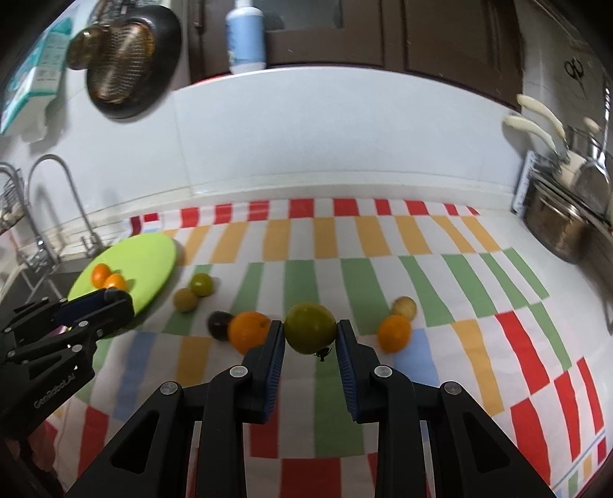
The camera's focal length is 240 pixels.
What is the Euclidean distance between the dark fruit @ <218, 322> and the yellow fruit @ <405, 307>? Reply in plain English. That's roughly 172 millimeters.
Who's closer to the camera, the dark fruit @ <218, 322> or the lime-green plate? Reply in plain English. The dark fruit is closest.
Give me the depth of the yellow fruit @ <405, 307>. Reply in plain English. That's 206 millimeters.
please estimate depth for the green fruit @ <309, 325>
Reply in plain English. Roughly 106 millimeters.
What does the green fruit @ <309, 325> measure across? Reply in plain English. roughly 25 millimeters
distance from camera to the striped cloth? Reply in plain English. That's 198 millimeters.
